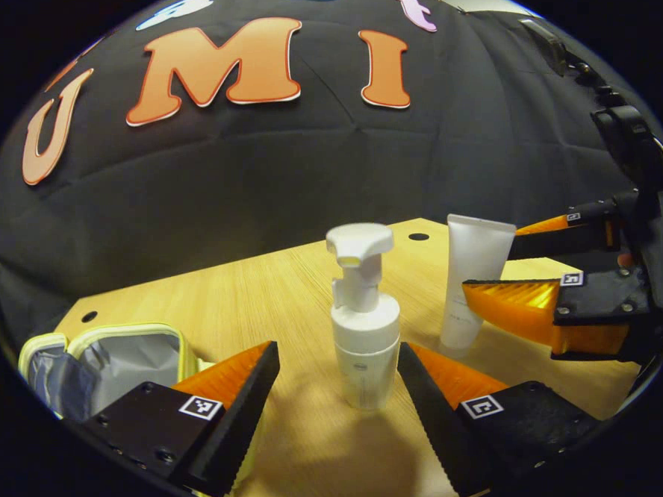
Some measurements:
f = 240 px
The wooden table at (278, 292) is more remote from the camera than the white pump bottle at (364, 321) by 293 mm.
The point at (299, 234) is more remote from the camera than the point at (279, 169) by 101 mm.
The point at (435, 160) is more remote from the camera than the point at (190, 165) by 245 mm.
